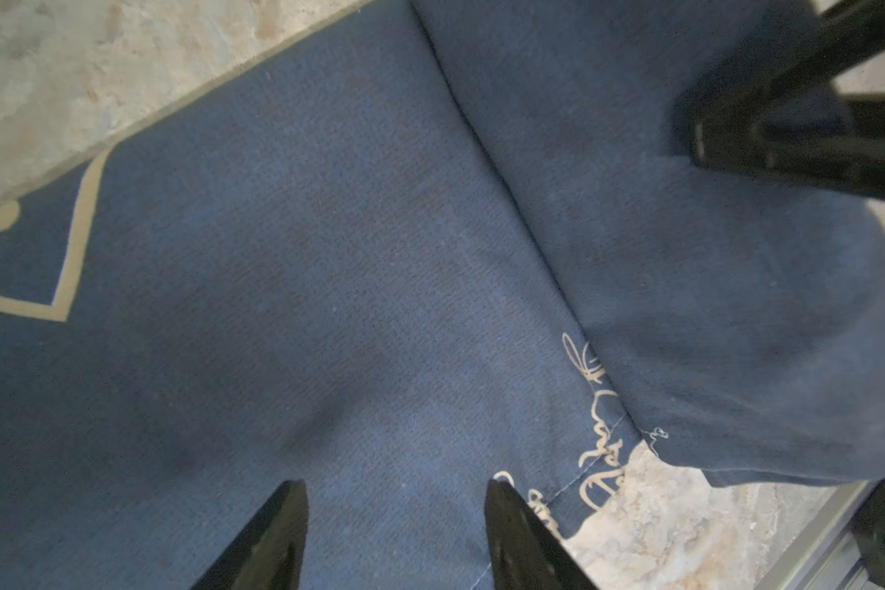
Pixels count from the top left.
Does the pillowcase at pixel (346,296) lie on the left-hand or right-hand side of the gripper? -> left
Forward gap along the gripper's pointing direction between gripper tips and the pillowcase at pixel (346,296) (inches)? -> 2.3
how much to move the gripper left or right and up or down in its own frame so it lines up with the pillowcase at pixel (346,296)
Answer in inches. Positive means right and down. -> (-0.9, -1.0)
